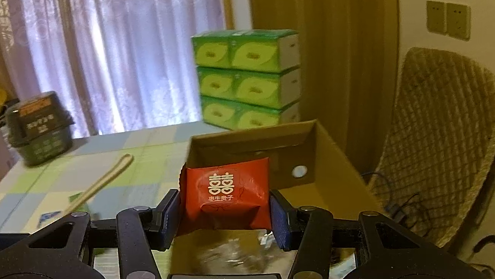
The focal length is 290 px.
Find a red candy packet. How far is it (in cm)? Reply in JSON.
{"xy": [229, 196], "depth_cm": 13.4}
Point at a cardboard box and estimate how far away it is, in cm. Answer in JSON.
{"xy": [304, 148], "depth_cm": 47.8}
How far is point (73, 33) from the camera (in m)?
1.420
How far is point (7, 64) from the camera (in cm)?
142.9
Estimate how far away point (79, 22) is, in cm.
140.7
